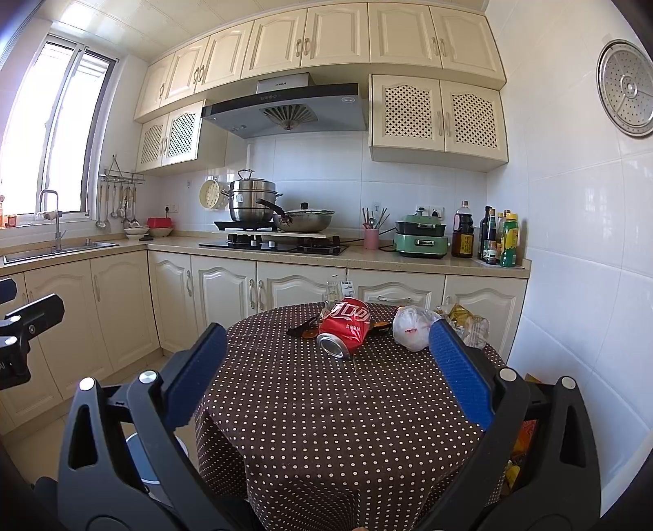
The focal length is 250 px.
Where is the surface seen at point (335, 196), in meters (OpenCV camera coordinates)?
(0.040, -0.350, 1.550)

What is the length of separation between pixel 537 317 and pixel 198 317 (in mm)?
1644

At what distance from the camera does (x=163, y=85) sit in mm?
1296

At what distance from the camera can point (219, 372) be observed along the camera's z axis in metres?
0.338

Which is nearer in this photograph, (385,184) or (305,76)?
(305,76)

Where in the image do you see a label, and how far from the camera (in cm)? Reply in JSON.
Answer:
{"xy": [349, 287], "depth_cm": 69.9}

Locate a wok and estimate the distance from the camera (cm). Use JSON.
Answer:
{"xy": [304, 221], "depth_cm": 123.1}

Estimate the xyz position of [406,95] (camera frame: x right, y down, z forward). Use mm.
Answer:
(405, -822, 1094)

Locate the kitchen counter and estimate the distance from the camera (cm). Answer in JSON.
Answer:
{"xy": [367, 257], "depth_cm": 106.1}

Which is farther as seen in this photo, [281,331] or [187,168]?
[187,168]

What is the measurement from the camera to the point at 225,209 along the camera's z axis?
68.62 inches

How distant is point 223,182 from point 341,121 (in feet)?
3.200

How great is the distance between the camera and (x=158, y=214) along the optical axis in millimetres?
1893

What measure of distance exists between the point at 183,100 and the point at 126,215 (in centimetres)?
100.7

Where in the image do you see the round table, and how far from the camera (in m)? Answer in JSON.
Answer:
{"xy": [327, 409], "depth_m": 0.280}

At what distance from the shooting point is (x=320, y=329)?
1.471 feet

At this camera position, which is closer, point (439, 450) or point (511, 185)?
point (439, 450)

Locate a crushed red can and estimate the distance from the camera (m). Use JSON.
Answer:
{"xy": [345, 327], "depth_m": 0.422}

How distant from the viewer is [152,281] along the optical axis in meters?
1.288

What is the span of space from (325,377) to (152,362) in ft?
5.175

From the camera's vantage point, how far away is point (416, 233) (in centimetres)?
105.6

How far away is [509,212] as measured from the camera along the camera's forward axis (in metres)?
0.937

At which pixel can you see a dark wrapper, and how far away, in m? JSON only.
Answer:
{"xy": [302, 327], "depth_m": 0.501}
